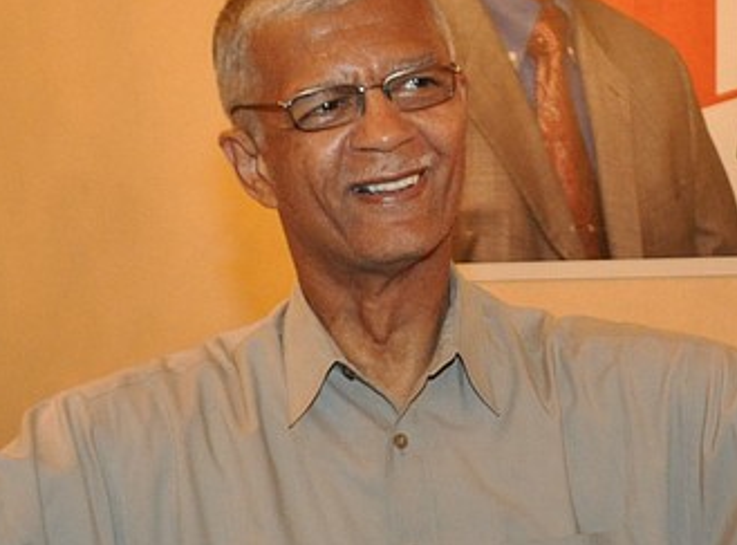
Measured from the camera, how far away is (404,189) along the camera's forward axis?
6.17ft

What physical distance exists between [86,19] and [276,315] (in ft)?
5.84

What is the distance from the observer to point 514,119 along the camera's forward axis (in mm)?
3399

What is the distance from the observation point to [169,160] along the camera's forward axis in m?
3.59

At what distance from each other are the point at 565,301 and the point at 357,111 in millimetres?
1553

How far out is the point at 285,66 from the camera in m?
1.92

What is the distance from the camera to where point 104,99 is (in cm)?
362

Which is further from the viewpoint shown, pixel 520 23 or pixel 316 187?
pixel 520 23

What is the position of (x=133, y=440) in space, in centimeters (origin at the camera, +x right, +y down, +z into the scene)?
(-23, 17, 185)

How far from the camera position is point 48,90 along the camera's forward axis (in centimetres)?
364

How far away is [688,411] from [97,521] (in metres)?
0.59

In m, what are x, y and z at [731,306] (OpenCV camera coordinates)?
(0.64, 0.06, 3.33)

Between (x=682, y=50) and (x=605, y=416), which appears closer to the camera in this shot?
(x=605, y=416)

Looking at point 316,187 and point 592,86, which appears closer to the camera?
point 316,187

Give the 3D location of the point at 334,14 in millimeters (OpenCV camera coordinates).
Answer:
(-34, -262, 1906)

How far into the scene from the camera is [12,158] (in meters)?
3.66

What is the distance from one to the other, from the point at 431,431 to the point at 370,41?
1.30 ft

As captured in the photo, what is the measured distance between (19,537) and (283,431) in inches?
11.2

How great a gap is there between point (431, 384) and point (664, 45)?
162 centimetres

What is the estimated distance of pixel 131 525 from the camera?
1.81 meters

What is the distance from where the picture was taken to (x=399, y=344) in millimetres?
1909
